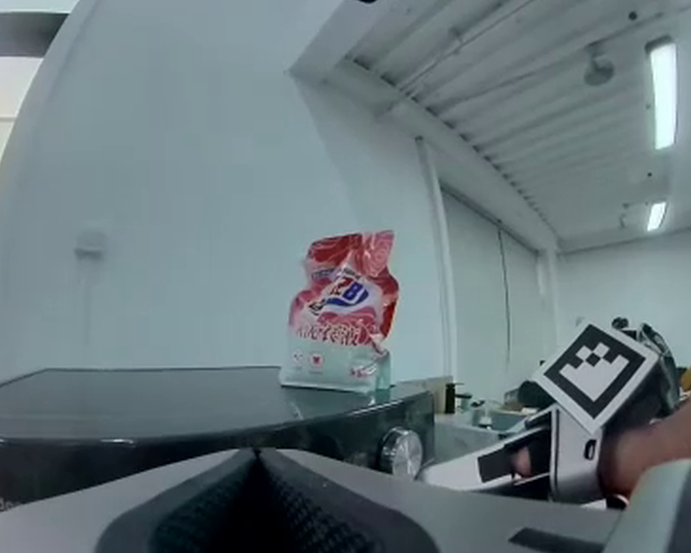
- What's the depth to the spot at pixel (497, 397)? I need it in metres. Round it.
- Somewhere near 2.91 m.
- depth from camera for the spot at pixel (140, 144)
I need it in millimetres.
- Around 854 mm.
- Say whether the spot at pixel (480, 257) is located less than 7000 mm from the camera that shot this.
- Yes.
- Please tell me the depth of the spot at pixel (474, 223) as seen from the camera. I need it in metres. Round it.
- Roughly 3.08 m.
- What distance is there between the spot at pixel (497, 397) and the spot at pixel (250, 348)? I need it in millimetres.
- ~2939 mm
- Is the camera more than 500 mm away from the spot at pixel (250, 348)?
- Yes.
